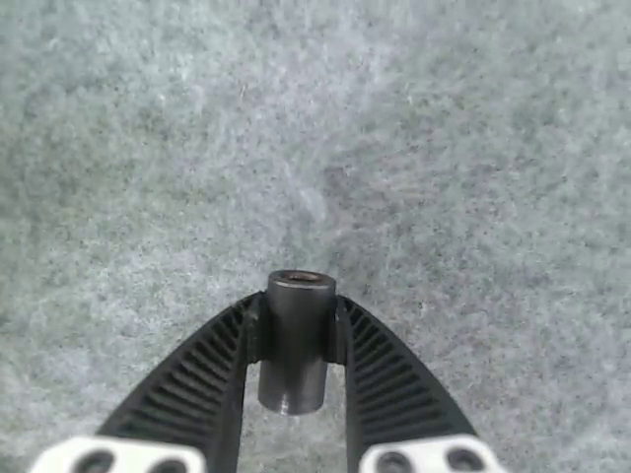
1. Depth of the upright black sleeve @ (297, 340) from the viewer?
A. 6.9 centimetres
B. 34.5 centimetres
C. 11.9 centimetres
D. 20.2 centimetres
C
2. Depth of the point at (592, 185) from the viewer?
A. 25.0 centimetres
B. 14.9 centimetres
B
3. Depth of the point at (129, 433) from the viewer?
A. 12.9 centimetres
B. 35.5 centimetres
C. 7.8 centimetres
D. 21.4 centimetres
C
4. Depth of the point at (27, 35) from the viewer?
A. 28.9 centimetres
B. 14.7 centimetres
B
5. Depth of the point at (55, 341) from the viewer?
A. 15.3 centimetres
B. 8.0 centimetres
A
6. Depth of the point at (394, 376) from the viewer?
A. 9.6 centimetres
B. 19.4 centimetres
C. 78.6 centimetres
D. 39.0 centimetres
A
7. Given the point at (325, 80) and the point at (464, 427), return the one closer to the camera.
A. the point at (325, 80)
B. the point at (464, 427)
B
